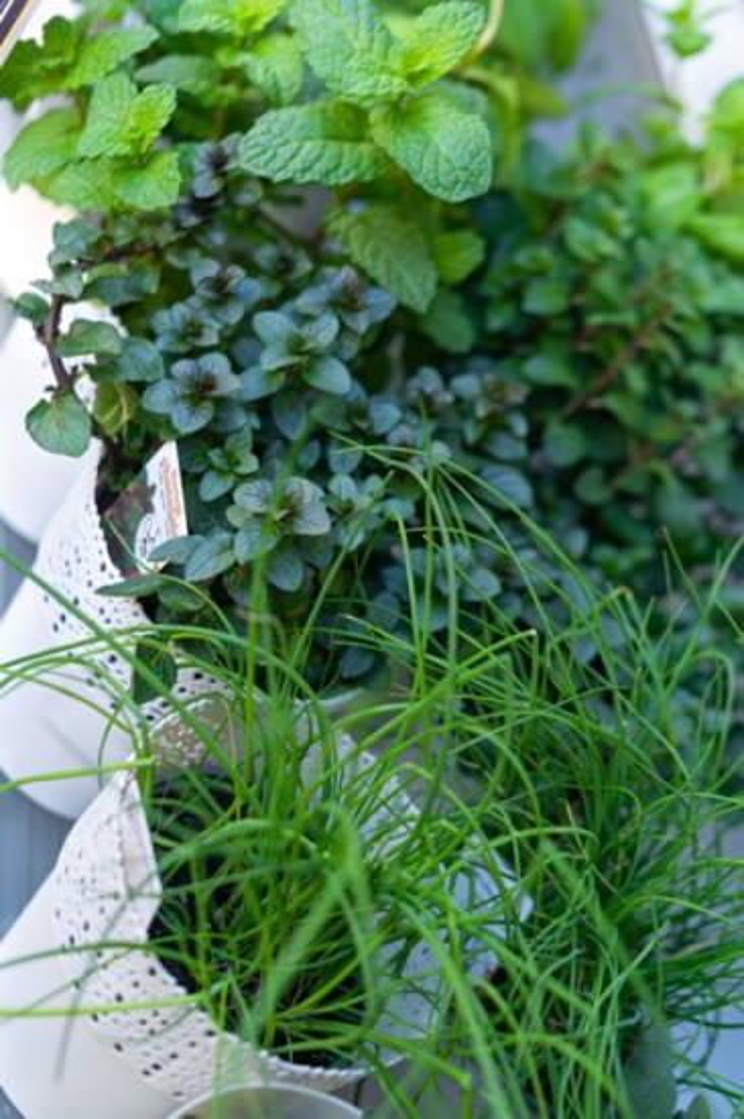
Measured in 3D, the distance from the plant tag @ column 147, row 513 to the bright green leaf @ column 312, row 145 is 16.9 cm.
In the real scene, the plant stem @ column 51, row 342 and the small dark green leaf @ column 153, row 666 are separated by 14.2 cm, point to point.
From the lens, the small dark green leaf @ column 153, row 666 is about 75.5 cm away.
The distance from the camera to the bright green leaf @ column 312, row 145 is 83.1 cm.
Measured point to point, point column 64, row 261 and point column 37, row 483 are 13.3 cm apart.
